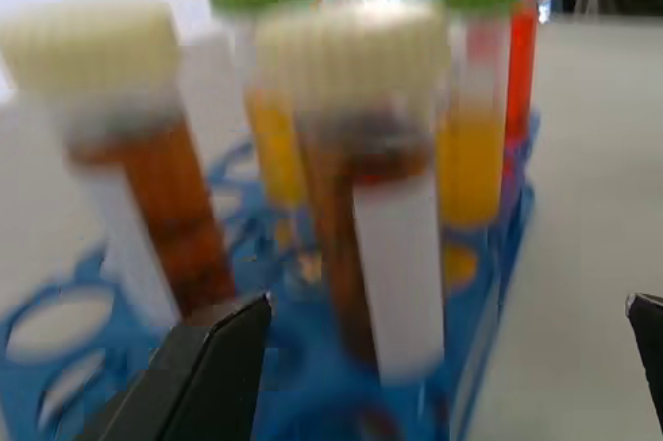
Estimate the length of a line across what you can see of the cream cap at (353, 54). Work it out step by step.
True size ≈ 3.8 cm
Edges: (258, 63), (449, 46)
Size in pixels = √((449 − 258)² + (63 − 46)²) = 192 px
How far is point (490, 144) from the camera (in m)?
0.17
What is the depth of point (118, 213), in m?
0.13
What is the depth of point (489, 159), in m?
0.18
